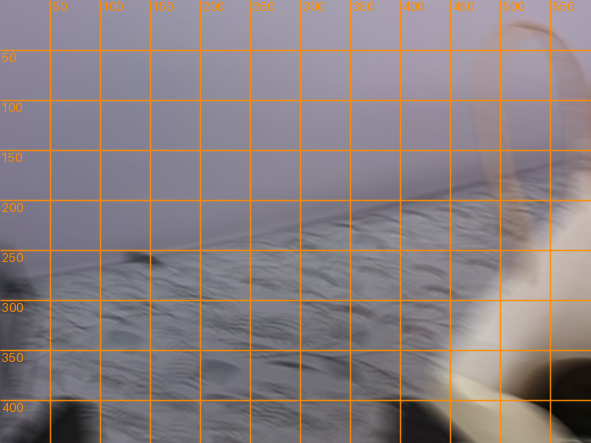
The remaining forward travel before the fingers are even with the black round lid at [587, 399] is 9.7 centimeters.
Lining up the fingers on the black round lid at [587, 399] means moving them 23.4 centimeters right and 15.2 centimeters down.
